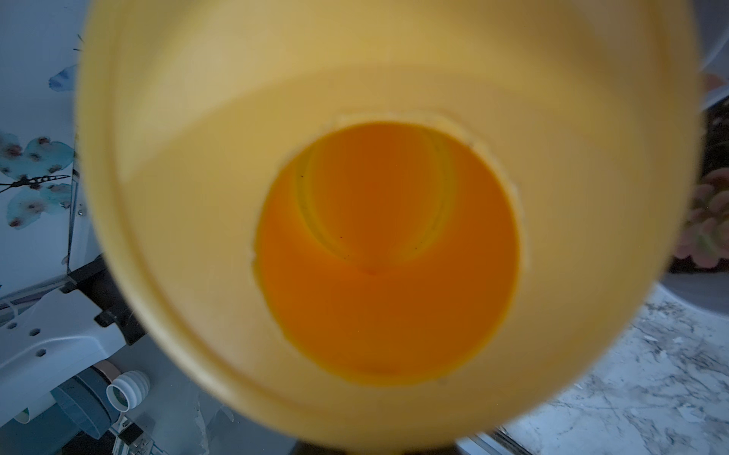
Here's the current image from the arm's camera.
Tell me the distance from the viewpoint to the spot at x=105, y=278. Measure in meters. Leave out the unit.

0.247

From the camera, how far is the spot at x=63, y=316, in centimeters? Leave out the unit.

22.1

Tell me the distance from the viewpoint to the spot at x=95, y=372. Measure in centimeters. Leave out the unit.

48.8

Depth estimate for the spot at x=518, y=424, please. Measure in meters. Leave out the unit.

0.323

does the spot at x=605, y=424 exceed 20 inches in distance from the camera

no

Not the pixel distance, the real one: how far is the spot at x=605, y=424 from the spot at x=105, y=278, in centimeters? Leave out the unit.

56.0

